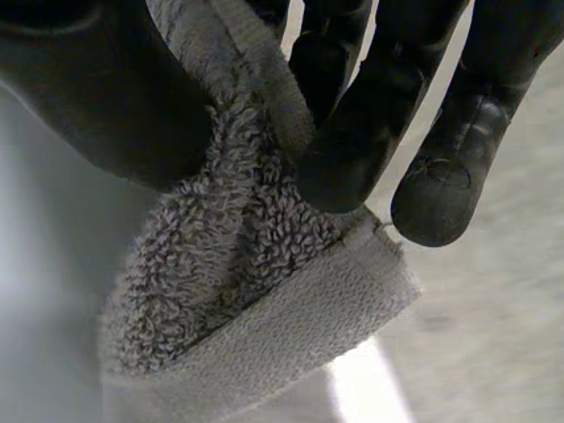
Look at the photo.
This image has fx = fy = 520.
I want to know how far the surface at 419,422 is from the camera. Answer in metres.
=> 0.553 metres
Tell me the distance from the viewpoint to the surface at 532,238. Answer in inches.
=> 21.3 inches
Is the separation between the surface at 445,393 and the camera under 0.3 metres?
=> No
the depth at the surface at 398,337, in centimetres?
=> 58.6 centimetres
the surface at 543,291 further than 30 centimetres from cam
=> Yes
